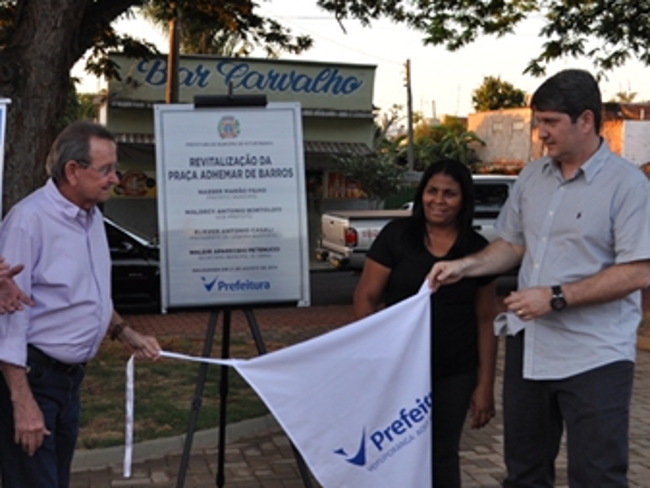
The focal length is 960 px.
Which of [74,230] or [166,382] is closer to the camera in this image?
[74,230]

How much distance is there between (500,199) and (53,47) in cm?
1169

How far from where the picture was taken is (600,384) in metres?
3.76

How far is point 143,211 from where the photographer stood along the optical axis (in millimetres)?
26024

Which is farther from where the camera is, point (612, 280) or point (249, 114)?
point (249, 114)

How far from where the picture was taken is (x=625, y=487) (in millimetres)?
3738

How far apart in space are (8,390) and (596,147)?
244 centimetres

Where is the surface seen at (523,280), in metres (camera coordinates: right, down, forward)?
(0.82, 0.15, 4.00)

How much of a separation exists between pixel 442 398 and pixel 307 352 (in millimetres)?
811

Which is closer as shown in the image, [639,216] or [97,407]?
[639,216]

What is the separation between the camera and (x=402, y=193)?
29252 mm

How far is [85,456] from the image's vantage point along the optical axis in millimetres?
5950

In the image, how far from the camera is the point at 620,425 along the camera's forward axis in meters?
3.74

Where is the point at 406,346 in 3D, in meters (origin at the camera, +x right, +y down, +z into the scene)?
(0.34, 0.42, 4.03)

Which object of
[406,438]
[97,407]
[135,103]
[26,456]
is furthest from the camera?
[135,103]

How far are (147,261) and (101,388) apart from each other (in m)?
6.90

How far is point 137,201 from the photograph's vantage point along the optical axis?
25.9m

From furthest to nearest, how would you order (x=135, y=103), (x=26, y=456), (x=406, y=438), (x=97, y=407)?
1. (x=135, y=103)
2. (x=97, y=407)
3. (x=406, y=438)
4. (x=26, y=456)

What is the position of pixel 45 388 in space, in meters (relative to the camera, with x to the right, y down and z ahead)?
(-0.97, 0.50, 3.33)

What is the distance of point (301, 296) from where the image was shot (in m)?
4.48

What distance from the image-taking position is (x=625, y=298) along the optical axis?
12.5 ft

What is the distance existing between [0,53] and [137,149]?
18.2m

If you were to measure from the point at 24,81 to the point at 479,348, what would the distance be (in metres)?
4.81
